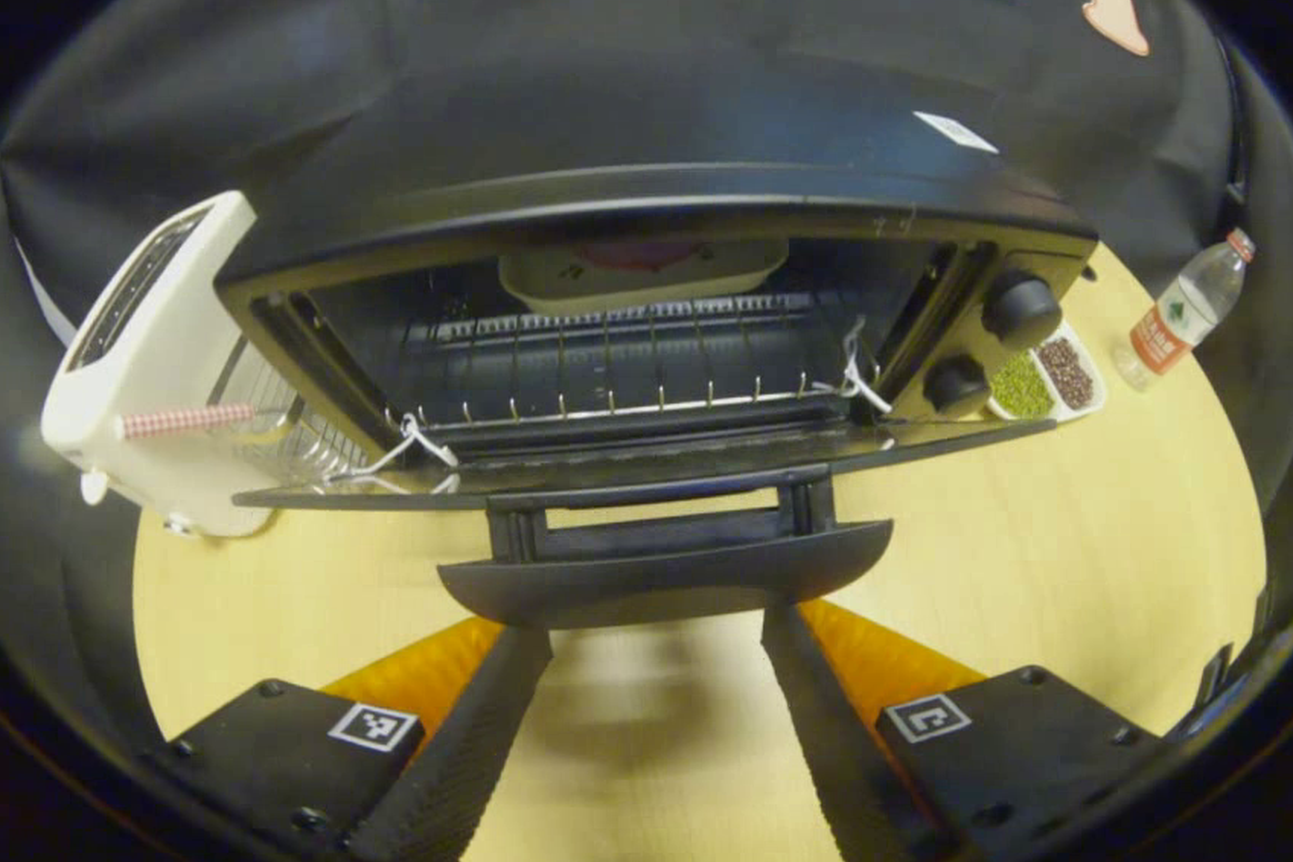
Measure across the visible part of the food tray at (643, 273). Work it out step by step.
Actual size ≈ 16.0 cm
Edges: (505, 286), (787, 255)
Apparent size = √((787 - 505)² + (286 - 255)²) = 284 px
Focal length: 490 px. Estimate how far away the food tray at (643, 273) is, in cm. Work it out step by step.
Distance from the camera = focal length × actual size / apparent size = 490 × 16.0 / 284 = 27.6 cm
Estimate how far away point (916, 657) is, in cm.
8.8
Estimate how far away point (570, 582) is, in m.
0.10
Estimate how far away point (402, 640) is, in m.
0.20
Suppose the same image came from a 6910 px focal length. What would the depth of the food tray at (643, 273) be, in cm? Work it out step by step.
Distance from the camera = focal length × actual size / apparent size = 6910 × 16.0 / 284 = 389.3 cm
